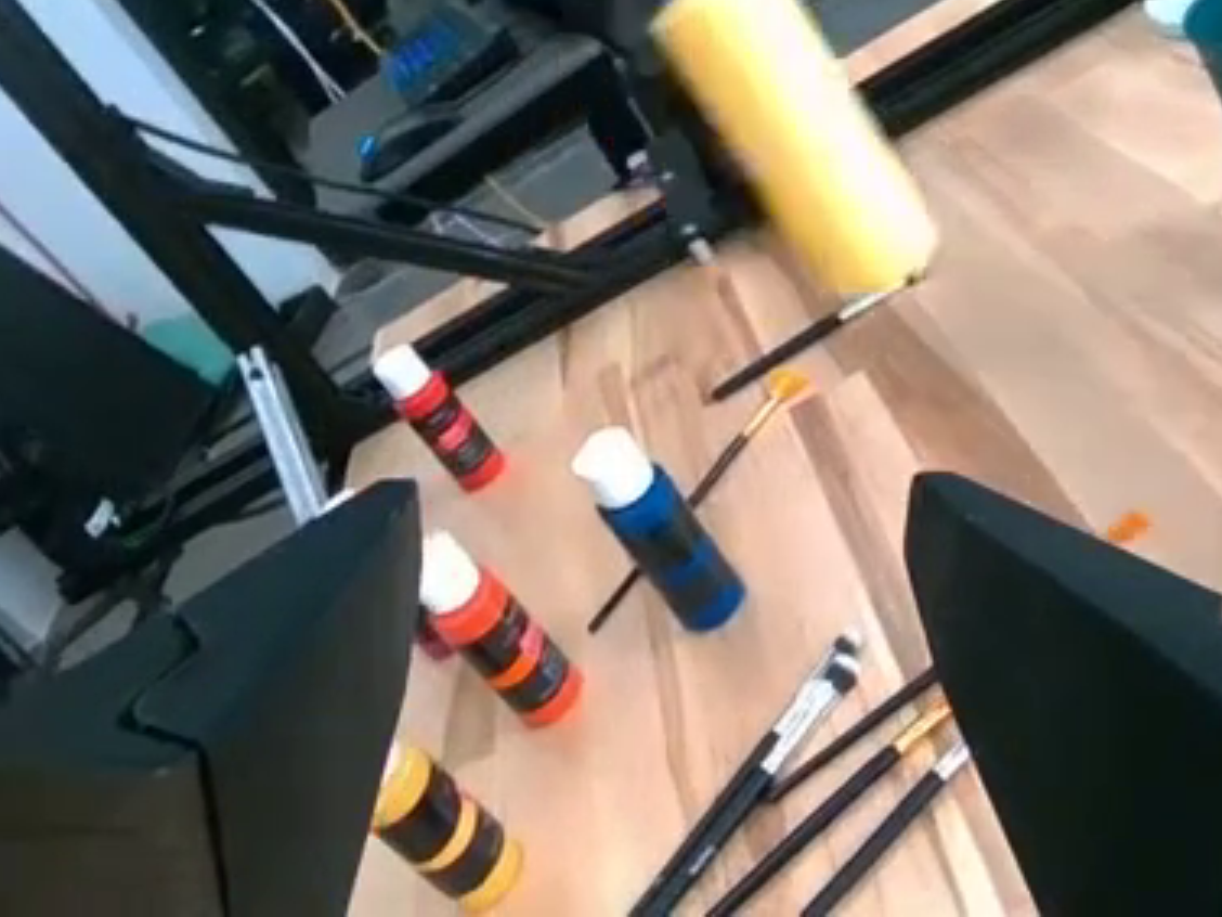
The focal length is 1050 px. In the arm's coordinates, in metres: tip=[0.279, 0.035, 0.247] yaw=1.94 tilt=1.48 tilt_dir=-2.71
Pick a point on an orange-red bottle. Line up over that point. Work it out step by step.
Orange-red bottle: at (485, 625)
Going straight down, the gripper lands: below the image
Offset right in the image ≈ -0.178 m
Offset up in the image ≈ 0.250 m
Image right, in the arm's axes = (cos(yaw), sin(yaw)) = (cos(1.94), sin(1.94)) = (-0.361, 0.933)
Image up, in the arm's axes = (-sin(yaw), cos(yaw)) = (-0.933, -0.361)
Move = offset right × image right + offset up × image up = -0.178 × (-0.361, 0.933) + 0.250 × (-0.933, -0.361) = (-0.169, -0.256) m
Goal = tip + move = (0.279, 0.035) + (-0.169, -0.256) = (0.110, -0.221) m
Length of the move = √((-0.169)² + (-0.256)²) = 0.307 m
Lined up before moving (within 0.02 m)? 0.307 ≥ 0.02, so no
